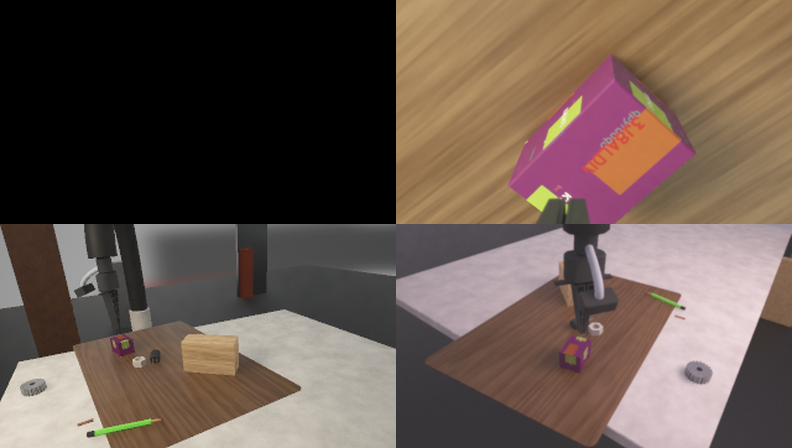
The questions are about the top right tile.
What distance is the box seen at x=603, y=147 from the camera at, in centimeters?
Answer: Approx. 15.4cm
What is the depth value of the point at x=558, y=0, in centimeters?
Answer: Approx. 17.6cm
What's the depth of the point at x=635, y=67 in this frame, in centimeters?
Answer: Approx. 18.7cm
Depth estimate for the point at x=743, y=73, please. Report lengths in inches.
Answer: Approx. 7.4in
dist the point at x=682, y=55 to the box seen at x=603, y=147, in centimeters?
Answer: Approx. 6.5cm
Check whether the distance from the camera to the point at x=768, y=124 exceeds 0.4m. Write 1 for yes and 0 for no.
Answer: 0
